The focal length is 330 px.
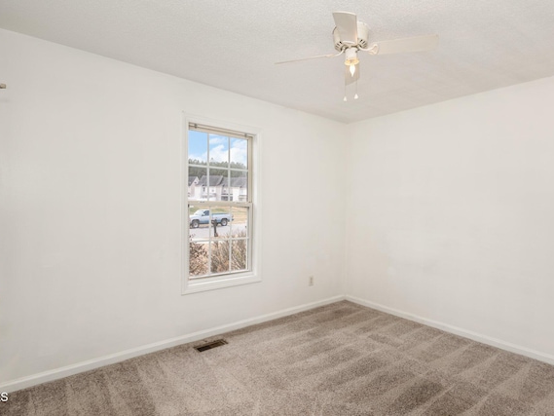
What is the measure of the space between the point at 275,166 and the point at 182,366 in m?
2.32

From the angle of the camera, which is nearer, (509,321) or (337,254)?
(509,321)

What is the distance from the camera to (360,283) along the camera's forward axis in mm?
4566

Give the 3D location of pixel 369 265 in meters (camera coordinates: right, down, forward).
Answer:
(1.27, 0.79, 4.47)

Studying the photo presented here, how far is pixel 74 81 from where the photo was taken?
8.80 feet

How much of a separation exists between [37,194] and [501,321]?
4.28 m

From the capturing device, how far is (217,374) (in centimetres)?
270

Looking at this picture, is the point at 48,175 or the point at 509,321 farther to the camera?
the point at 509,321

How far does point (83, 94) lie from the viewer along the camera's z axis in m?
2.72

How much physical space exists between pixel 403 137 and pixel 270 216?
1.94 metres

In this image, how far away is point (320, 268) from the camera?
4483 mm

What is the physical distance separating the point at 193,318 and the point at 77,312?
1024 mm

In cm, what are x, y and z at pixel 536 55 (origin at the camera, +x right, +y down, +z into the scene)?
(203, -119, 251)

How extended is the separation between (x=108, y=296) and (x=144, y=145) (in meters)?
1.35

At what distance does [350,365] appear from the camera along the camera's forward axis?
2.85 m

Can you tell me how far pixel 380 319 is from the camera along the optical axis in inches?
156

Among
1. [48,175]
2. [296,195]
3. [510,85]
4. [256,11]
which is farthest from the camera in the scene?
[296,195]

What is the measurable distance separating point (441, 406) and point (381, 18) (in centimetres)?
268

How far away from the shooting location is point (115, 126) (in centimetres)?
286

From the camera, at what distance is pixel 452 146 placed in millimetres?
3612

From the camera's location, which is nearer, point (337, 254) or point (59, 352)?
point (59, 352)

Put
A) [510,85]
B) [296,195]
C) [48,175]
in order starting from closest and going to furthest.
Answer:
[48,175] < [510,85] < [296,195]

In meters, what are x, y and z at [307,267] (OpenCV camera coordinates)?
(0.40, 0.78, 4.33)
